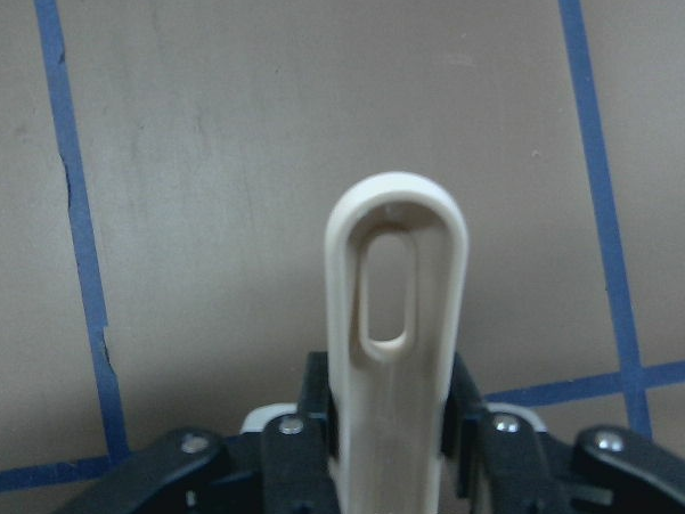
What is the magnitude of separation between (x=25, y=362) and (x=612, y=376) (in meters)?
0.279

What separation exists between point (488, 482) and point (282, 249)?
173mm

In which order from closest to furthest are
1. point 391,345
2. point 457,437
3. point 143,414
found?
point 457,437 < point 391,345 < point 143,414

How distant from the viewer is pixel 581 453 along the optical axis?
0.340 ft

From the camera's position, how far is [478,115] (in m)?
0.253

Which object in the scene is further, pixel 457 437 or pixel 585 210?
pixel 585 210

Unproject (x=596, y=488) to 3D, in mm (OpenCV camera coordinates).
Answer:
(50, 46, 103)

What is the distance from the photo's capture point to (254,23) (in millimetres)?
258

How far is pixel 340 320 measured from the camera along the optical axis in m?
0.134

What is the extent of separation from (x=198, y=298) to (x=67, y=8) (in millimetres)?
159

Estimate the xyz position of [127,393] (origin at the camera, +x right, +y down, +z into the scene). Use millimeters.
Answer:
(-101, 64, 246)

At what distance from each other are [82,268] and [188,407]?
0.279 feet

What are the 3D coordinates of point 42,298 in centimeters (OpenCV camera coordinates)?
(-14.3, 2.0, 25.1)

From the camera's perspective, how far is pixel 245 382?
0.244 metres

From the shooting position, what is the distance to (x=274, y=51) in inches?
10.11

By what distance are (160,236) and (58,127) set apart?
77mm

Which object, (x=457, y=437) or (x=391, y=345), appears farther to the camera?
(x=391, y=345)

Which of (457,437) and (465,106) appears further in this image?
(465,106)

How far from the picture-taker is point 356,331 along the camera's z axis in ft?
0.481

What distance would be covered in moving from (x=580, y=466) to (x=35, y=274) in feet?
0.807

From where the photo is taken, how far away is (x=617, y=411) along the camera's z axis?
25.2 cm

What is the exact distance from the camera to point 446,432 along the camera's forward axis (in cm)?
14.0

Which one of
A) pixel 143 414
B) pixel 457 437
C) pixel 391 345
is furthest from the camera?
pixel 143 414
